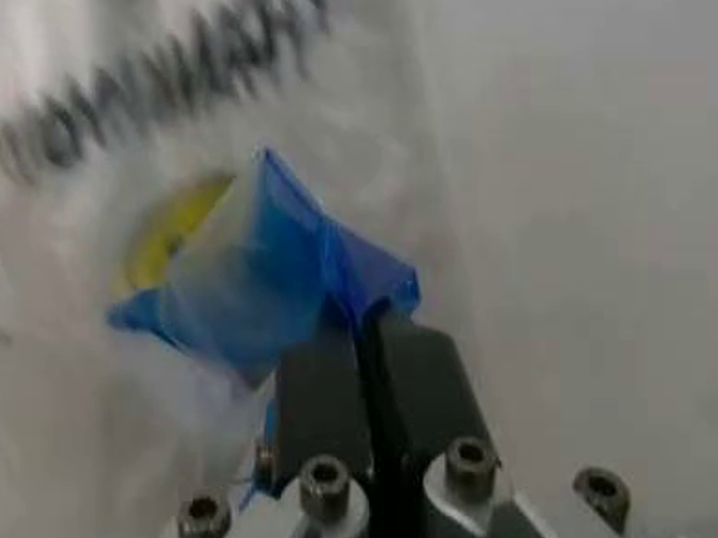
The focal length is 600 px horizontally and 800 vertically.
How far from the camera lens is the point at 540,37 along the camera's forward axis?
1.307 ft

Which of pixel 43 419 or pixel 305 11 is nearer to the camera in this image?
pixel 305 11

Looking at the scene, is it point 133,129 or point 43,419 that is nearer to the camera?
point 133,129

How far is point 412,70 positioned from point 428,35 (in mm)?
24

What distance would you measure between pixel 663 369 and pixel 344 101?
0.918ft

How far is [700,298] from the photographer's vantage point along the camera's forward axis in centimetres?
44.6

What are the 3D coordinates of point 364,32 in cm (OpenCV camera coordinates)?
(0.2, -11.0, 37.8)

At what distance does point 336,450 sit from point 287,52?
0.308 m

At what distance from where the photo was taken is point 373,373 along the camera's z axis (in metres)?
0.119

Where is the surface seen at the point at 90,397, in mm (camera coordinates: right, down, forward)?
(-201, 72, 423)

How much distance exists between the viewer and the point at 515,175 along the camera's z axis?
420 mm

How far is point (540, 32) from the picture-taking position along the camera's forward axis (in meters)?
0.397

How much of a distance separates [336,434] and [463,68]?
333 mm

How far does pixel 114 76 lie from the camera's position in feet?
1.215

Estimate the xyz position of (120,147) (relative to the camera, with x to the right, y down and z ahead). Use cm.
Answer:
(-15.7, -6.0, 37.8)

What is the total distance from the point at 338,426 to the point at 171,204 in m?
0.312

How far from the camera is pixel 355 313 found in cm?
13.2

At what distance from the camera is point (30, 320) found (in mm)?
424

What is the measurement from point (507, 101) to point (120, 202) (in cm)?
26.1

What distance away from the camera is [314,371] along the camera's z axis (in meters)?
0.114
